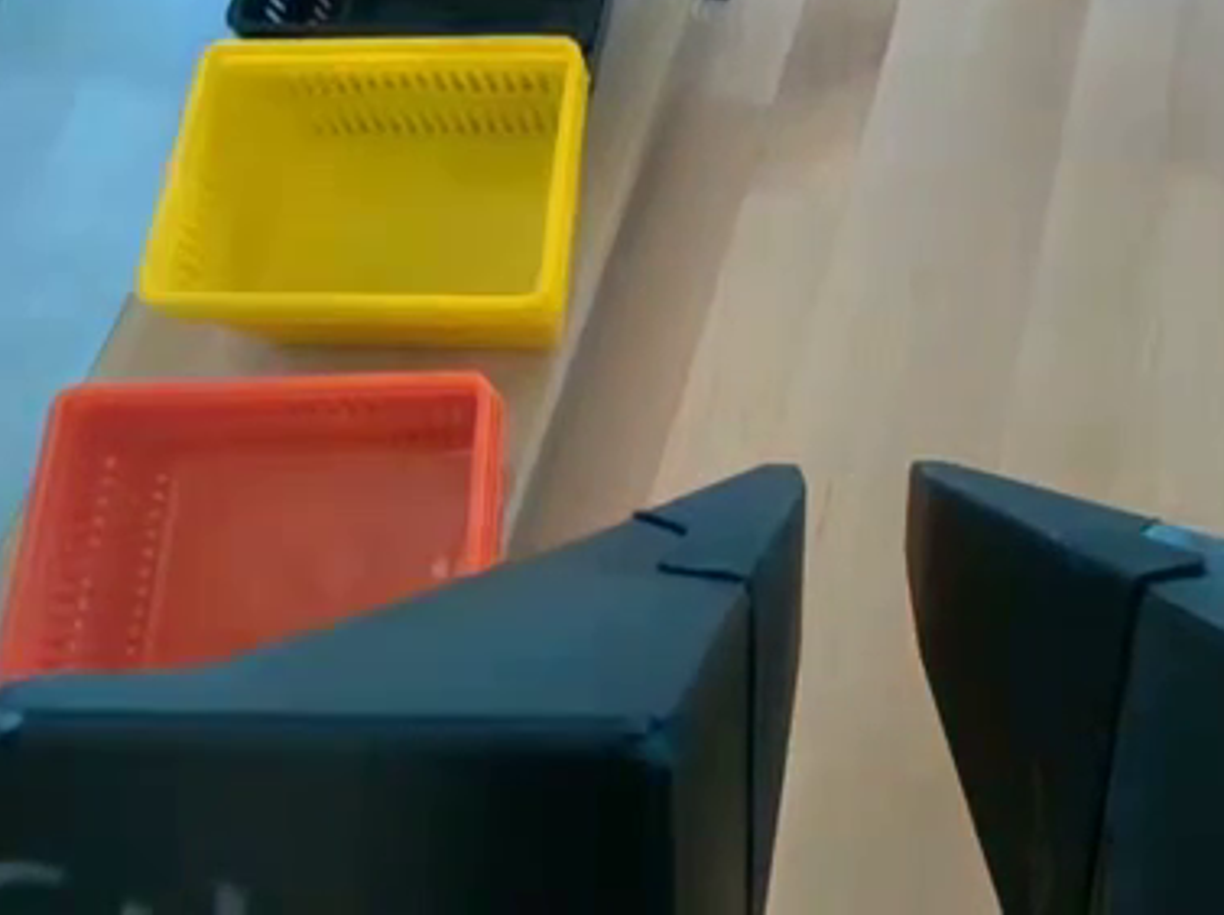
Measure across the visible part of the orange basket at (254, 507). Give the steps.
True size ≈ 15.9 cm
Opposite edges: (25, 534), (499, 517)
Size in pixels = sqrt((499 - 25)^2 + (534 - 517)^2) = 474 px
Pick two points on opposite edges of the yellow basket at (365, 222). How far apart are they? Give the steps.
True size ≈ 15.9 cm
Opposite edges: (163, 193), (576, 193)
Size in pixels = 576 - 163 = 413 px
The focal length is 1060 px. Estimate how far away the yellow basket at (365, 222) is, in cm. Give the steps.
Depth = focal length * true size / size in pixels = 1060 * 15.9 / 413 = 40.8 cm
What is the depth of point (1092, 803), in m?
0.06
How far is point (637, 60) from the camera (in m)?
0.49
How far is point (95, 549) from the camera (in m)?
0.37
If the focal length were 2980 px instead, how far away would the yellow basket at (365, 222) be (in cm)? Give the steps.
Depth = focal length * true size / size in pixels = 2980 * 15.9 / 413 = 114.7 cm
